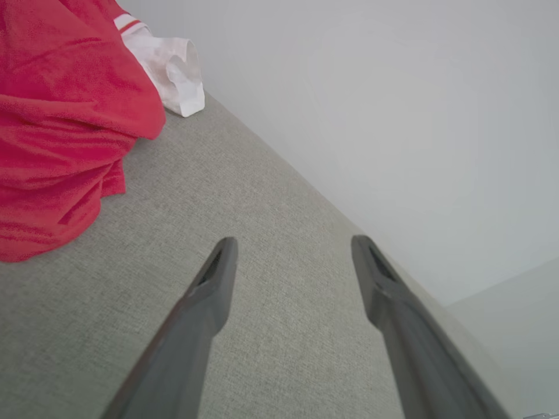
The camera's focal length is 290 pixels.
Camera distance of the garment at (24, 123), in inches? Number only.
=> 6.0
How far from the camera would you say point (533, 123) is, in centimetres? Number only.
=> 50.5
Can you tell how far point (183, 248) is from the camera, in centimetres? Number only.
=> 21.8
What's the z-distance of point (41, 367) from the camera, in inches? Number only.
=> 5.5
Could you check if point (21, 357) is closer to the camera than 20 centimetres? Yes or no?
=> yes
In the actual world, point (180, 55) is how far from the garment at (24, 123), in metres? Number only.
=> 0.175
